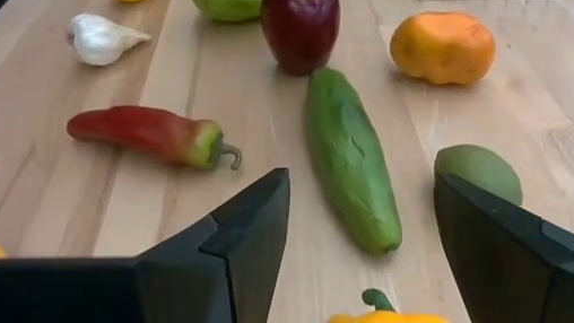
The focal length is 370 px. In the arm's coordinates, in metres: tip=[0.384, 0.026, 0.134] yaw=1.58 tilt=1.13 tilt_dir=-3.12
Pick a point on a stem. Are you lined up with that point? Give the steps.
Stem: at (373, 296)
Spot straight below the gripper: (359, 305)
Gap right in the picture ≈ 0.008 m
Gap up in the picture ≈ 0.003 m
Picture right, in the arm's axes = (cos(yaw), sin(yaw)) = (cos(1.58), sin(1.58)) = (-0.009, 1.000)
Picture up, in the arm's axes = (-sin(yaw), cos(yaw)) = (-1.000, -0.009)
Move = gap right × picture right + gap up × picture up = 0.008 × (-0.009, 1.000) + 0.003 × (-1.000, -0.009) = (-0.003, 0.008) m
Target = tip + move = (0.384, 0.026) + (-0.003, 0.008) = (0.381, 0.034) m
Distance to move = √((-0.003)² + 0.008²) = 0.009 m
Lined up (within 0.02 m)? 0.009 < 0.02, so yes
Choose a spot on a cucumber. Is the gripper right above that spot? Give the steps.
Cucumber: at (344, 142)
Spot straight below the gripper: (359, 305)
Gap right in the picture ≈ -0.005 m
Gap up in the picture ≈ 0.100 m
Picture right, in the arm's axes = (cos(yaw), sin(yaw)) = (cos(1.58), sin(1.58)) = (-0.009, 1.000)
Picture up, in the arm's axes = (-sin(yaw), cos(yaw)) = (-1.000, -0.009)
Move = gap right × picture right + gap up × picture up = -0.005 × (-0.009, 1.000) + 0.100 × (-1.000, -0.009) = (-0.100, -0.006) m
Target = tip + move = (0.384, 0.026) + (-0.100, -0.006) = (0.284, 0.020) m
Distance to move = √((-0.100)² + (-0.006)²) = 0.100 m
Lined up (within 0.02 m)? 0.100 ≥ 0.02, so no
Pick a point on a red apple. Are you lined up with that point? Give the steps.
Red apple: at (301, 2)
Spot straight below the gripper: (359, 305)
Gap right in the picture ≈ -0.037 m
Gap up in the picture ≈ 0.212 m
Picture right, in the arm's axes = (cos(yaw), sin(yaw)) = (cos(1.58), sin(1.58)) = (-0.009, 1.000)
Picture up, in the arm's axes = (-sin(yaw), cos(yaw)) = (-1.000, -0.009)
Move = gap right × picture right + gap up × picture up = -0.037 × (-0.009, 1.000) + 0.212 × (-1.000, -0.009) = (-0.212, -0.039) m
Target = tip + move = (0.384, 0.026) + (-0.212, -0.039) = (0.172, -0.013) m
Distance to move = √((-0.212)² + (-0.039)²) = 0.216 m
Lined up (within 0.02 m)? 0.216 ≥ 0.02, so no
